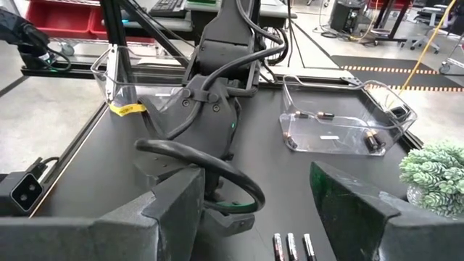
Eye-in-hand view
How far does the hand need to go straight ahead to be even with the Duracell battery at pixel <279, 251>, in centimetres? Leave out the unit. 15.2
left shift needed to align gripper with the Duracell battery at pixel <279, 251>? No
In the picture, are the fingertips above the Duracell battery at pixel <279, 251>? Yes
